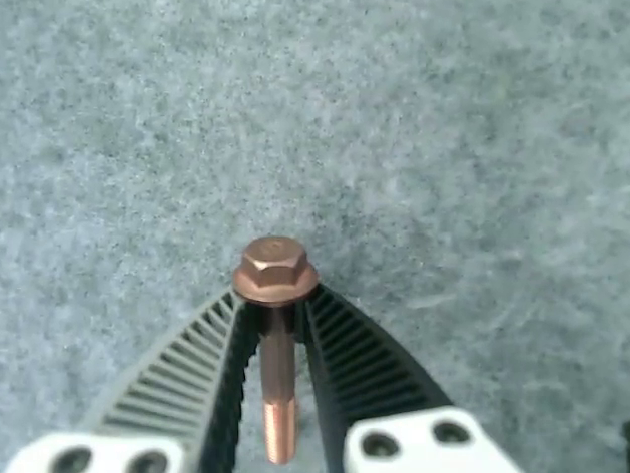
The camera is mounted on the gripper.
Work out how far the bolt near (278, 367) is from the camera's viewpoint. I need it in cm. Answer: Depth: 12.7 centimeters.
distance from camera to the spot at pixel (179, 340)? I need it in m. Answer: Roughly 0.100 meters from the viewpoint.
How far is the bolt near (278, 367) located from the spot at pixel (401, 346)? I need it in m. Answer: About 0.043 meters apart.
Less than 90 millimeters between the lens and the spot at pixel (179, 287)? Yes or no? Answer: No.
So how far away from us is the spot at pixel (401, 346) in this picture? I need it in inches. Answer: Roughly 3.9 inches.
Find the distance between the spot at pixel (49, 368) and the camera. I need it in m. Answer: Depth: 0.156 meters.
